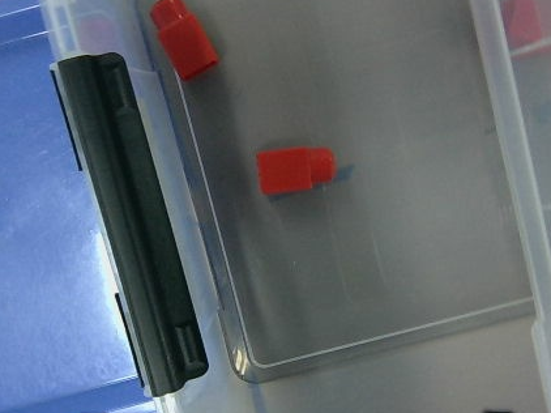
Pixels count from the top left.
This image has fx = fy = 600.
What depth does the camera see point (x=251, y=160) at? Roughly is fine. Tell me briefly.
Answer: 47 cm or so.
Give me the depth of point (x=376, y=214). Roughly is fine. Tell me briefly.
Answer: About 49 cm.
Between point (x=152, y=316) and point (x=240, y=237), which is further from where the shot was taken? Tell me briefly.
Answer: That would be point (x=240, y=237).
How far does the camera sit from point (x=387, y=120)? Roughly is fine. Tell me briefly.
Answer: 48 cm or so.
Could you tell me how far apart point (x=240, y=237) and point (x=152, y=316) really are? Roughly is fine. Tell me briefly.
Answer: Around 18 cm.
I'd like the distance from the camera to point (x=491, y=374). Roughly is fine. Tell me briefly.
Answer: The depth is 51 cm.
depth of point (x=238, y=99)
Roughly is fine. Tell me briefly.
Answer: It's roughly 47 cm from the lens.
